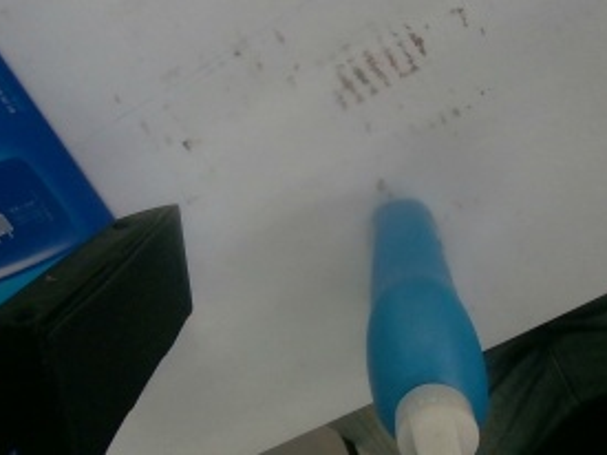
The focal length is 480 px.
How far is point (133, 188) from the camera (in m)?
0.357
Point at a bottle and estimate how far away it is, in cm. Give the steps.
Location: (429, 383)
Opposite edges: (370, 332), (471, 324)
Apparent size = sqrt((471 - 370)**2 + (332 - 324)**2) = 101 px
Physical size ~ 4.6 cm
Depth = focal length * physical size / apparent size = 480 * 4.6 / 101 = 21.9 cm
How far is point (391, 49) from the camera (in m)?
0.329
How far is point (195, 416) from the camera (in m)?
0.410
